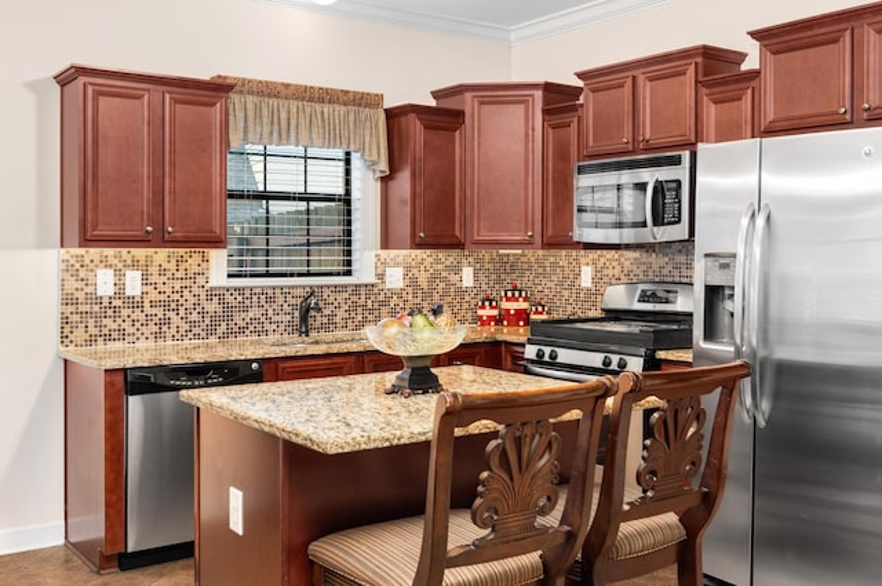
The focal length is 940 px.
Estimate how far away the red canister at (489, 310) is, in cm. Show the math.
Edges: (487, 295), (487, 326)
Physical size: about 19.8 cm
Size in pixels = 326 - 295 = 31 px
Distance = focal length * physical size / size in pixels = 940 * 19.8 / 31 = 600.4 cm
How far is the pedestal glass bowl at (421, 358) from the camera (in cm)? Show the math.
Edges: (365, 331), (467, 331)
Physical size: about 30.6 cm
Size in pixels = 467 - 365 = 102 px
Distance = focal length * physical size / size in pixels = 940 * 30.6 / 102 = 282.0 cm
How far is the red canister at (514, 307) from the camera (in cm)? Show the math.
Edges: (514, 281), (514, 327)
Physical size: about 28.2 cm
Size in pixels = 327 - 281 = 46 px
Distance = focal length * physical size / size in pixels = 940 * 28.2 / 46 = 576.3 cm
